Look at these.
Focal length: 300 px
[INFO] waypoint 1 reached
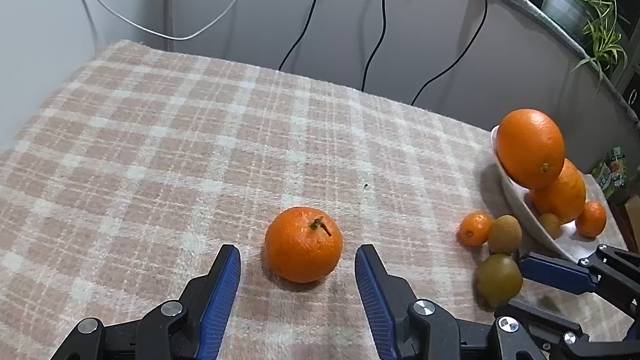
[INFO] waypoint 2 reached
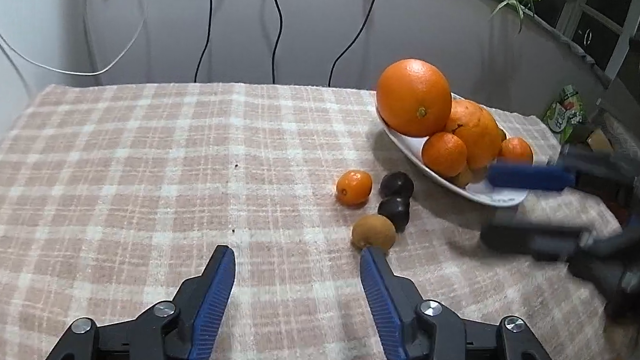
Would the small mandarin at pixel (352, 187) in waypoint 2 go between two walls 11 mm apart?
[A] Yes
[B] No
[B] No
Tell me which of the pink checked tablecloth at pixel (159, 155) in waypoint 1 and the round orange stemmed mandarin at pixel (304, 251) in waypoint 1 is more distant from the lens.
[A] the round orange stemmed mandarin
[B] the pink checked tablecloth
[B] the pink checked tablecloth
